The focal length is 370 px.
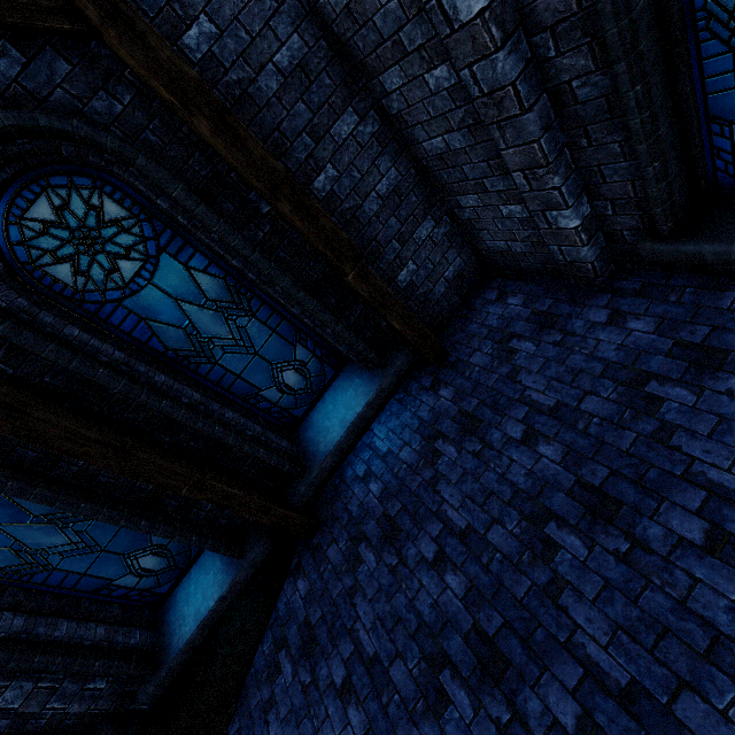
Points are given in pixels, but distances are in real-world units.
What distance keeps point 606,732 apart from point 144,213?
5.47 metres

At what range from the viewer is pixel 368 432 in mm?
5266

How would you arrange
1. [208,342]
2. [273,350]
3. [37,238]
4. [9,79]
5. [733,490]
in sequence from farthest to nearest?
[273,350] > [208,342] > [37,238] > [9,79] > [733,490]

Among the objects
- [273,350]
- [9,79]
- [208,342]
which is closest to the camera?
[9,79]

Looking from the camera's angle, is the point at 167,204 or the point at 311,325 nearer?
the point at 167,204

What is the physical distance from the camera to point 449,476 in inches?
158

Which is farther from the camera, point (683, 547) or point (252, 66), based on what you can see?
point (252, 66)

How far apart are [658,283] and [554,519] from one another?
2.54 metres

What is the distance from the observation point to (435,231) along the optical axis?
4.79 m

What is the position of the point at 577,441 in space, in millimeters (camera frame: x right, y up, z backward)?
(1904, -673, -3338)

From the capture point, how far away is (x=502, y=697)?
2.72m

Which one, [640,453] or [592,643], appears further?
[640,453]

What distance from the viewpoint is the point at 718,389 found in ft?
9.38

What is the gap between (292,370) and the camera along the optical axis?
192 inches

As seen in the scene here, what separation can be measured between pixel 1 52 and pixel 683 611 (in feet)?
19.7

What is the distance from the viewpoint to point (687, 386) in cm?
301

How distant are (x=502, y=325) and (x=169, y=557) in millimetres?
5318

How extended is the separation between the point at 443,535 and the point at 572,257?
3.20 metres

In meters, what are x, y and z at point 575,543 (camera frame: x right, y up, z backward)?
(1.66, -1.41, -2.93)

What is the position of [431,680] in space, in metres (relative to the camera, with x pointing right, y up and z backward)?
(0.54, -2.63, -3.09)

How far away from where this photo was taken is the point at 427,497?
4047mm

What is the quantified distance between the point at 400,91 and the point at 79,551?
6153mm

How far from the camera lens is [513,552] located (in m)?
3.19
